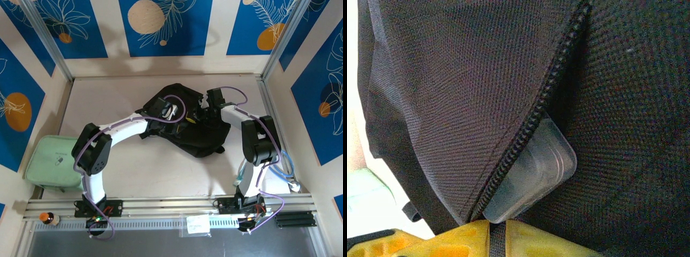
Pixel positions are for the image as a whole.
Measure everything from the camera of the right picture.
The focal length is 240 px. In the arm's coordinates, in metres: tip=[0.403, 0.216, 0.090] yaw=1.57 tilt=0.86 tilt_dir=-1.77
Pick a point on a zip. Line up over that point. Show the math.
Zip: pixel (543, 102)
Going straight down, the gripper lands at: (497, 231)
Offset right in the picture ≈ 0.020 m
Offset up in the picture ≈ 0.053 m
Picture right, in the arm's axes = (cos(yaw), sin(yaw)) = (cos(1.57), sin(1.57)) = (0.001, 1.000)
Picture up, in the arm's axes = (-sin(yaw), cos(yaw)) = (-1.000, 0.001)
Move = offset right × picture right + offset up × picture up = 0.020 × (0.001, 1.000) + 0.053 × (-1.000, 0.001) = (-0.053, 0.020) m
New position = tip + move = (0.403, 0.216) + (-0.053, 0.020) = (0.350, 0.236) m
Distance to move = √((-0.053)² + 0.020²) = 0.057 m
Lined up before moving (within 0.02 m)? 0.057 ≥ 0.02, so no
